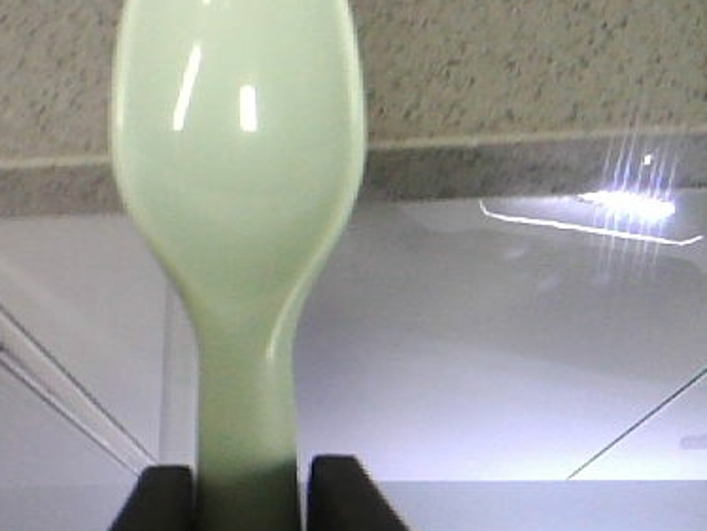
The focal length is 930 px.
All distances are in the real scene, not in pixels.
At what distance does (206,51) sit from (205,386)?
4.4 centimetres

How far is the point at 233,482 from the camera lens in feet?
0.362

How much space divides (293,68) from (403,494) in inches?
30.84

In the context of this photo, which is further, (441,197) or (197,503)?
(441,197)

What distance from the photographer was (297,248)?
0.120 m

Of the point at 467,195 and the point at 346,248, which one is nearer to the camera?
the point at 467,195

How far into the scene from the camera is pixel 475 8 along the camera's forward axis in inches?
12.86

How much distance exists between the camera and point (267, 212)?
0.398 ft

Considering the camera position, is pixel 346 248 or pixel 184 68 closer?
pixel 184 68

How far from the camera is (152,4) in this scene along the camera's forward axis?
0.396 ft

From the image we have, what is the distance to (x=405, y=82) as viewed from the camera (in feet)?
1.035

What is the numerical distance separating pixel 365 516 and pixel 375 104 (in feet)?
0.746

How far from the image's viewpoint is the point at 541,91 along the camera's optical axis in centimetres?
31.3

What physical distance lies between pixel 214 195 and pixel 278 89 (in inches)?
0.64

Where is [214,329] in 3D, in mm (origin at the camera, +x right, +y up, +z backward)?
(-18, -8, -118)

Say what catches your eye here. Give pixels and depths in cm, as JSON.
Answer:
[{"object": "spoon", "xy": [239, 159], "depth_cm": 12.2}]

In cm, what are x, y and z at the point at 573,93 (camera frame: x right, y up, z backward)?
(7.0, 5.5, -31.3)

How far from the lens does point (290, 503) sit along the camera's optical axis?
112 mm
